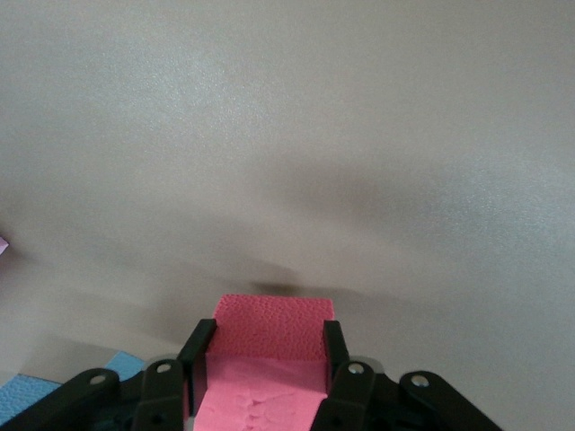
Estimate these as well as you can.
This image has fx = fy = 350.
Q1. the pink block near (x=270, y=350) further than 0.26 metres from cam
Yes or no?
A1. no

Q2. How far into the scene is the surface at (x=128, y=355), counting from the camera, in metres? Just the number.
A2. 0.240

Q3. How far is the surface at (x=393, y=335) located from the surface at (x=128, y=355), in metres? Just the number.
A3. 0.182

Q4. Guess how far the surface at (x=30, y=247) is from the lens. In metres, please. Just the number.
A4. 0.229

Q5. Camera-to-surface at (x=393, y=335) range, in metres? Just the number.
A5. 0.226

Q6. How far does the camera sit from the surface at (x=410, y=152), in metres? Just the number.
A6. 0.203

Q7. camera to the surface at (x=453, y=368) distance pls
In metres, please. Just the number.
A7. 0.229

Q8. Work out how far the pink block near (x=270, y=350) is from the surface at (x=30, y=247). In metres, please. Just the number.
A8. 0.189

